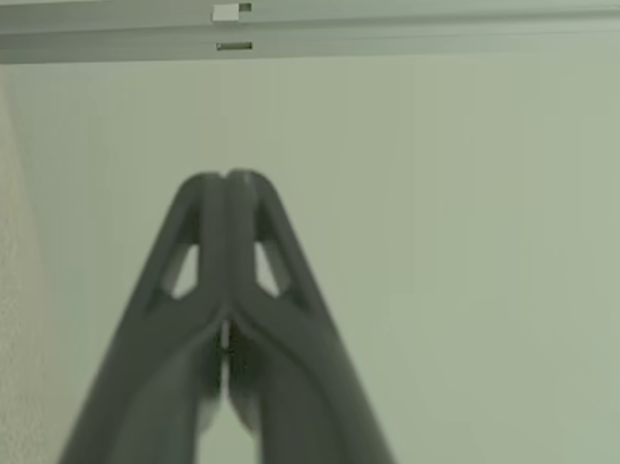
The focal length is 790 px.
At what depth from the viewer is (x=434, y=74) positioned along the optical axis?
0.75 m

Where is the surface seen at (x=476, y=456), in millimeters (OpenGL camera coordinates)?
(210, -280, -1050)

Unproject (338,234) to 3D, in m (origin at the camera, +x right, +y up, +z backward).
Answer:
(0.034, 0.001, -0.864)

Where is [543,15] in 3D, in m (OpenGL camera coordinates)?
(0.209, 0.196, -0.707)

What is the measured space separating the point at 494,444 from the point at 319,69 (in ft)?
1.82

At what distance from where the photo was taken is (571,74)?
0.75 m

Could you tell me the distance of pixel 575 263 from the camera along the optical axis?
0.88 metres

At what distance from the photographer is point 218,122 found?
2.570 feet

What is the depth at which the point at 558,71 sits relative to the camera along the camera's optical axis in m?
0.75

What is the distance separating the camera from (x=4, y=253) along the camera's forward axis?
15.77 inches

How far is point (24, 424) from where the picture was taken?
42.8cm

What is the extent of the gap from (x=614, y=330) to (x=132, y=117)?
1.932 feet

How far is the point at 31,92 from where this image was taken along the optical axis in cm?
75.9

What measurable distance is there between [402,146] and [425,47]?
115mm

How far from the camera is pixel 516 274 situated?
0.89m
